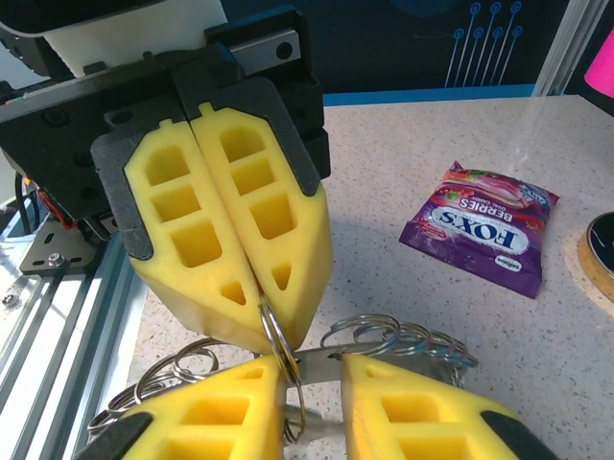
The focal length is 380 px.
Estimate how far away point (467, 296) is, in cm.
34.9
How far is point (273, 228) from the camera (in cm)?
10.0
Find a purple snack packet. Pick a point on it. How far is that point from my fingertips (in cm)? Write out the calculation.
Where the fingertips would meet: at (314, 373), depth ≈ 9.3 cm
Purple snack packet: at (483, 220), depth ≈ 38.6 cm
Ahead = object depth − fingertip depth = 38.6 − 9.3 = 29.3 cm
Right of the fingertips ≈ 17.9 cm
Down from the fingertips ≈ -4.8 cm
Total distance = √(ahead² + right² + down²) = √(29.3² + 17.9² + (-4.8)²) = 34.7 cm
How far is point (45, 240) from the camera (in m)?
0.39
